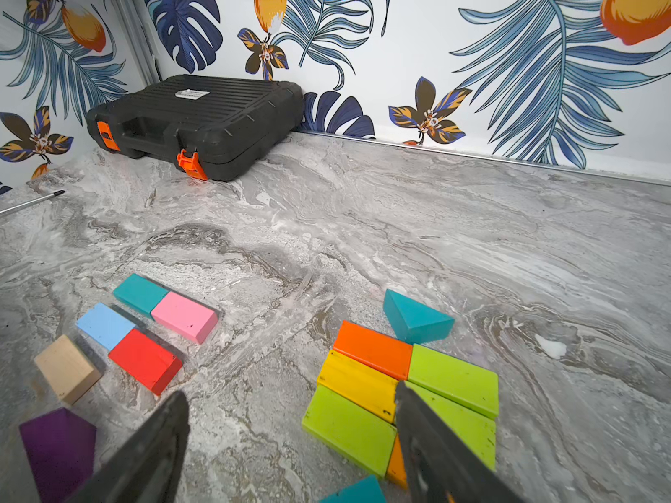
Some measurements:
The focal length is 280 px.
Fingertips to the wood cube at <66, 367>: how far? 26.0 cm
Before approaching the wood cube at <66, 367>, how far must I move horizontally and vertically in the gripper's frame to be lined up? Left: 20.4 cm, down: 11.4 cm
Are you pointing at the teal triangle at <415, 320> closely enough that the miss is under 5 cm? No
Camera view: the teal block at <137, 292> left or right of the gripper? Left
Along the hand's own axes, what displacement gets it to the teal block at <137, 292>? Left: 16.9 cm, down: 8.7 cm, forward: 18.4 cm
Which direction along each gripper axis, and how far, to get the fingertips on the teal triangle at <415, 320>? Right: 10.0 cm, down: 6.9 cm, forward: 12.3 cm
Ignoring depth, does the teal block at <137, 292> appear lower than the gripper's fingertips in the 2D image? No
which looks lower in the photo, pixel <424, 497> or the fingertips Pixel <424, 497>
